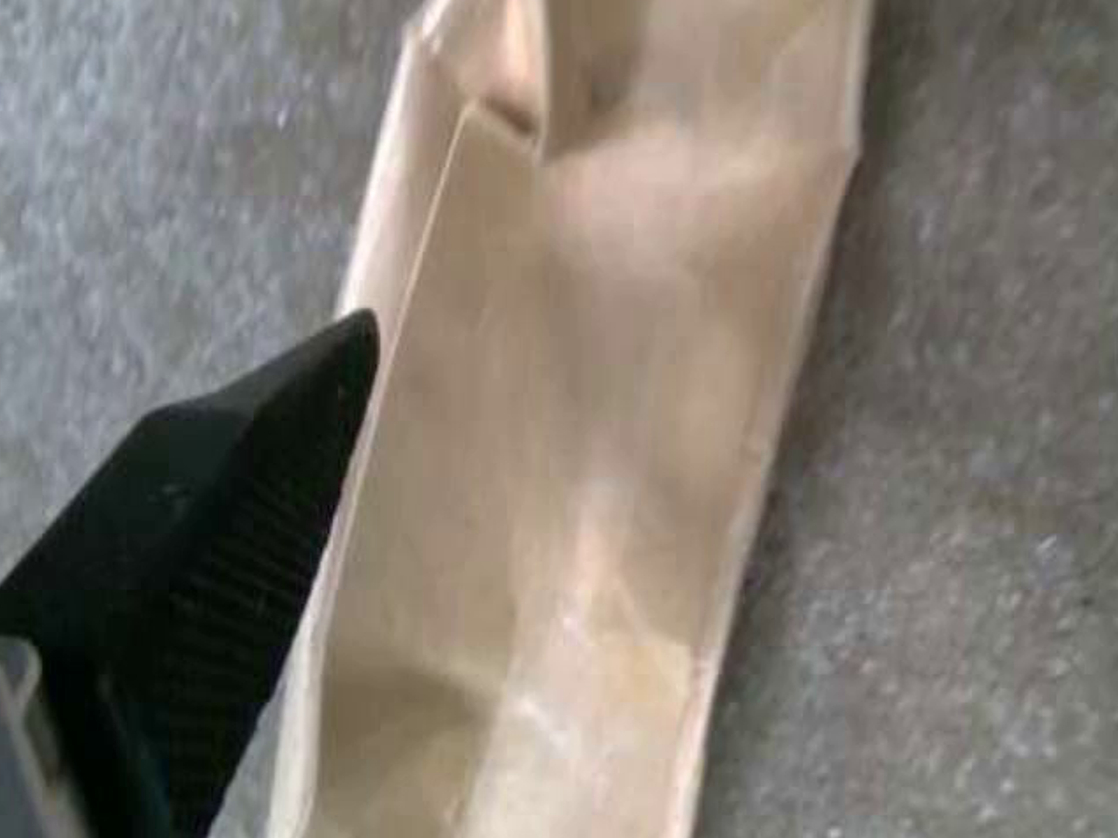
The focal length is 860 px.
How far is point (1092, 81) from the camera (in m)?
0.168
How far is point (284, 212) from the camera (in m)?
0.191
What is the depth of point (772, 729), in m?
0.185
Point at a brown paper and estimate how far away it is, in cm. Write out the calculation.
Pixel: (620, 148)
Endpoints: (352, 261), (795, 369)
Size in pixels = sqrt((795 - 352)**2 + (369 - 261)**2) = 456 px
Real size ~ 9.5 cm
Distance from the camera = focal length * real size / size in pixels = 860 * 9.5 / 456 = 17.9 cm
